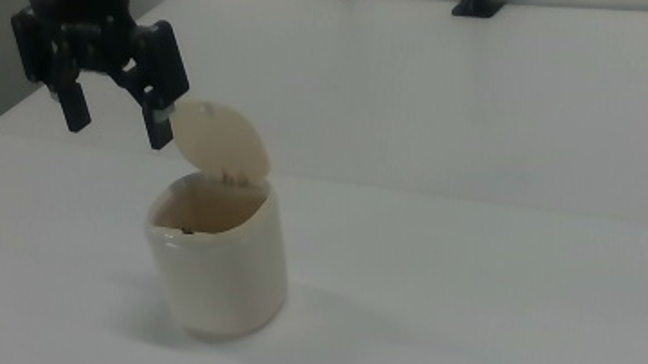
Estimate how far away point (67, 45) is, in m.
0.84
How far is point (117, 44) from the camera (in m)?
0.83
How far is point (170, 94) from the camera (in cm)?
83.3
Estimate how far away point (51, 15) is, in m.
0.81
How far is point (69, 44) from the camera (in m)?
0.84
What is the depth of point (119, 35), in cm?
82.2
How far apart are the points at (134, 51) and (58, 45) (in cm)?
5.8
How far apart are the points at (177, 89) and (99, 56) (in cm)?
6.3
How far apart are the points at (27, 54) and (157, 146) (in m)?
0.13
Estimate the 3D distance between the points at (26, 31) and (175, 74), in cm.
13.3
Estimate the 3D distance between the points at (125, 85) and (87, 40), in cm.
4.5
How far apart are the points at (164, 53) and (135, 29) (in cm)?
2.7
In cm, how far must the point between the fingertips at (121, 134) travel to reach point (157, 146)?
4.9
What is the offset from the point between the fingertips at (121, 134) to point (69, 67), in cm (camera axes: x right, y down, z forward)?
-3.8, -5.1, -2.4
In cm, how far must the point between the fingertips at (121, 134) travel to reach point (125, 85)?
7.1
